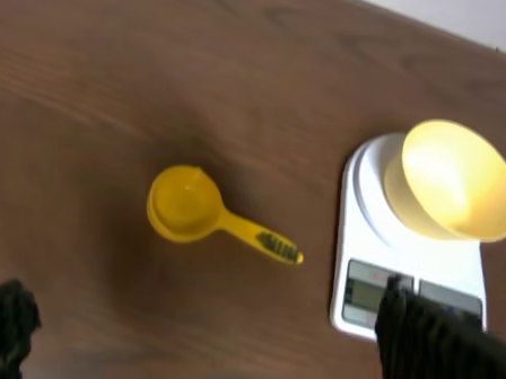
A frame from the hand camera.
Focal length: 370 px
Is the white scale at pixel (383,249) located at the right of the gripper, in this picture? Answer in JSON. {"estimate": true}
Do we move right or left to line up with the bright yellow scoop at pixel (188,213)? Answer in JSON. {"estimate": "left"}
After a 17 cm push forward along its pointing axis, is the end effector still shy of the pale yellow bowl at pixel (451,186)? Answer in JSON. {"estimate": true}
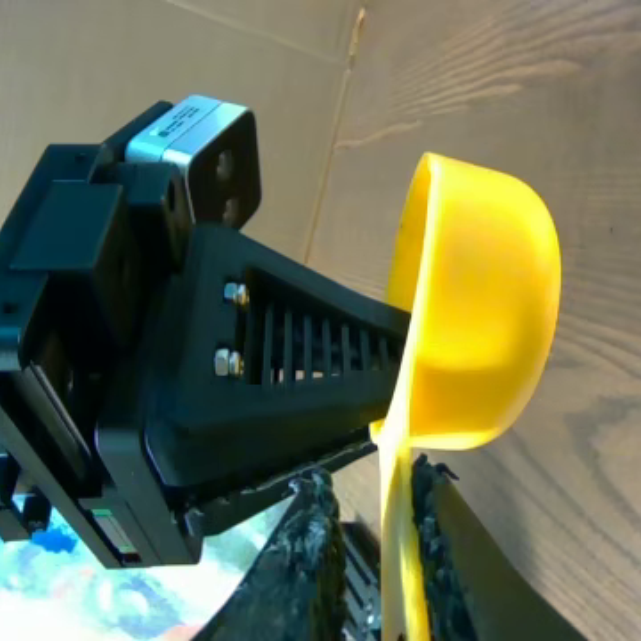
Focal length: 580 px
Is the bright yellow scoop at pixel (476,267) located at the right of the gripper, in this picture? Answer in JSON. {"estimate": true}
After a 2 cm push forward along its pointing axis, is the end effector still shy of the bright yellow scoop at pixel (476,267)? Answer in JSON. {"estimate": true}
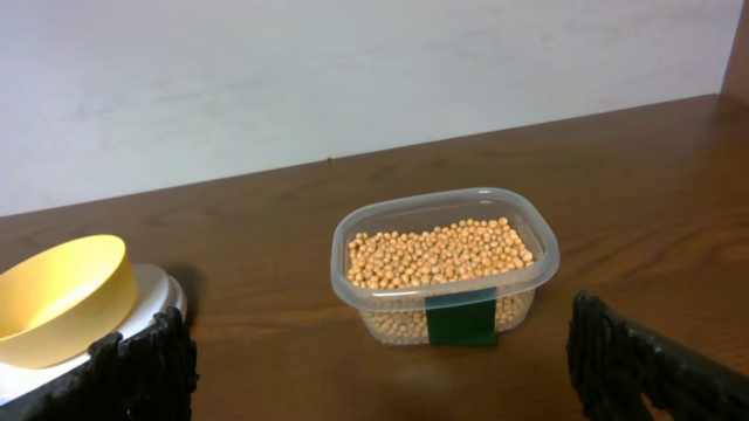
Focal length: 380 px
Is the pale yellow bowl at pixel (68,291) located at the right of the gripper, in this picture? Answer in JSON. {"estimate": false}
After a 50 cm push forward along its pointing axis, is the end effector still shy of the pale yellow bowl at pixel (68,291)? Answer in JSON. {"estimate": false}
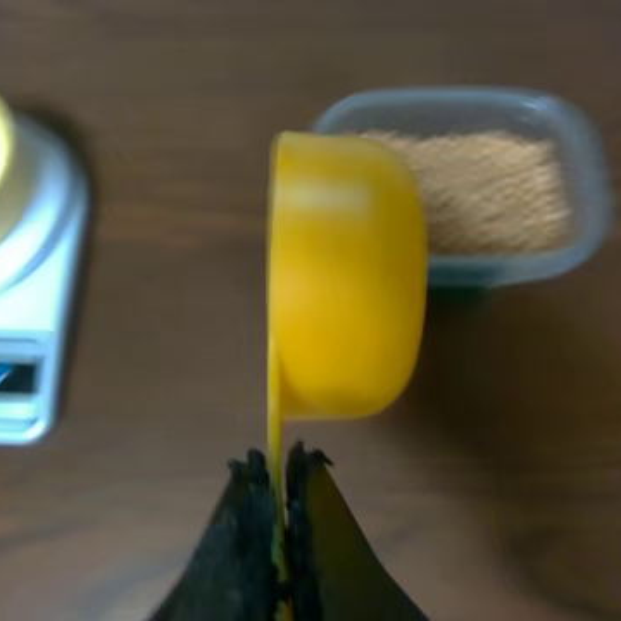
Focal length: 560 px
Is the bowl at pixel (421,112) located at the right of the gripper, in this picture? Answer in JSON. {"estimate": true}
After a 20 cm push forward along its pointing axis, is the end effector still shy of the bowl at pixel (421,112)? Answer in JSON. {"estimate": true}
